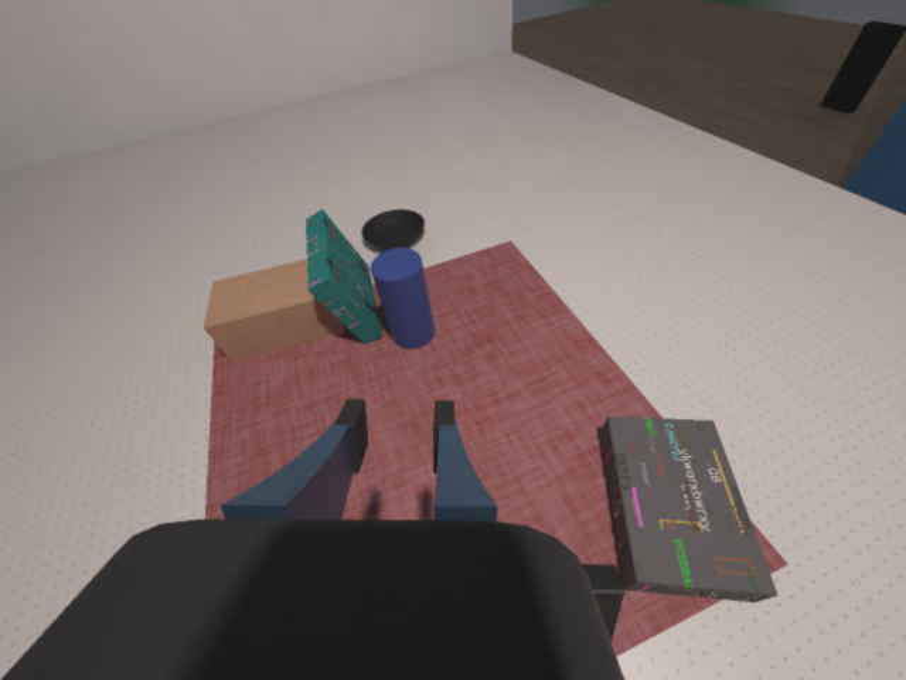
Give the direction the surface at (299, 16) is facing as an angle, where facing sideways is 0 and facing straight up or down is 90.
About 0°
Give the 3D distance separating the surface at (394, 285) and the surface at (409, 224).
About 8 in
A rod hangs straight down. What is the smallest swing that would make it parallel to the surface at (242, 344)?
About 0°
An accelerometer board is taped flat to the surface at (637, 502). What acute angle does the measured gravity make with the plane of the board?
About 90°
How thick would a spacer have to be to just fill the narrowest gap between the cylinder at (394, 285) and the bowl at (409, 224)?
About 4 in
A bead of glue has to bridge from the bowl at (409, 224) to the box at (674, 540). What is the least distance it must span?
About 11 in
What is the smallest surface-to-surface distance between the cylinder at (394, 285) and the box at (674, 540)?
About 6 in
